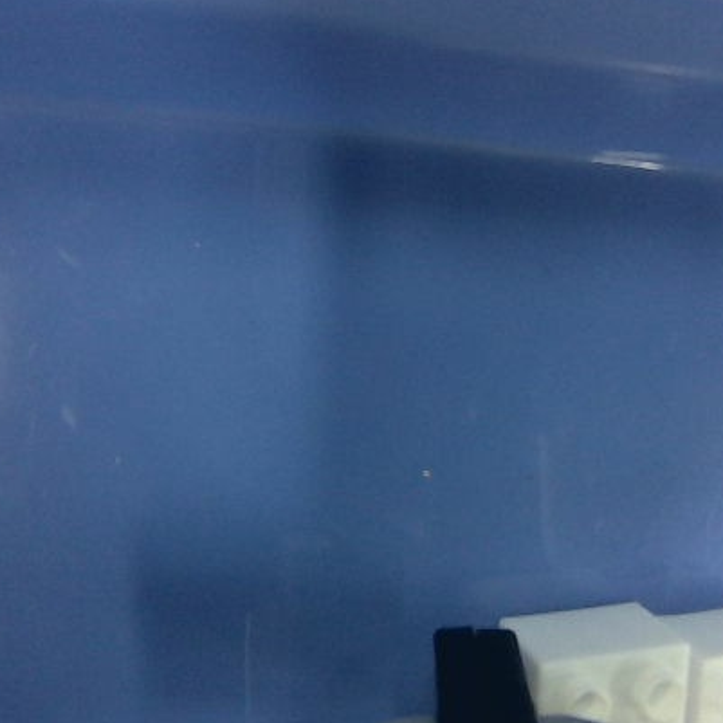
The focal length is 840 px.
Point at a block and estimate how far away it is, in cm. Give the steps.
Pixel: (610, 666)
Edges: (515, 617), (684, 714)
Span in the image = sqrt((684 - 515)**2 + (714 - 617)**2) = 195 px
Actual span ~ 3.7 cm
Depth = focal length * actual span / span in the image = 840 * 3.7 / 195 = 15.9 cm
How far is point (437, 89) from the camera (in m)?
0.134
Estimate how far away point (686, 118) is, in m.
0.146
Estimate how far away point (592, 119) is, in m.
0.146
